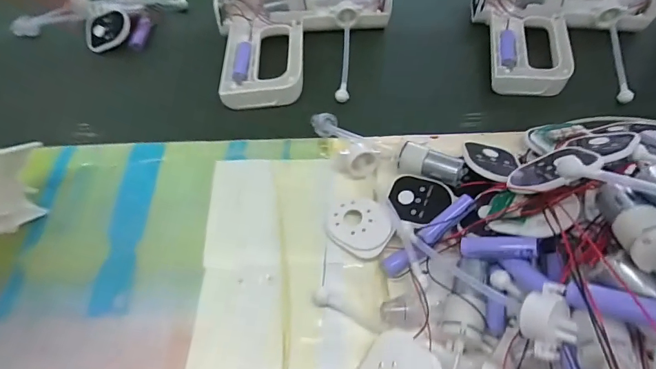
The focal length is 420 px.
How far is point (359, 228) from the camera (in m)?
0.34
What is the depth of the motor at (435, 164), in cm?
35.9
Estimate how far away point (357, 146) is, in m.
0.39
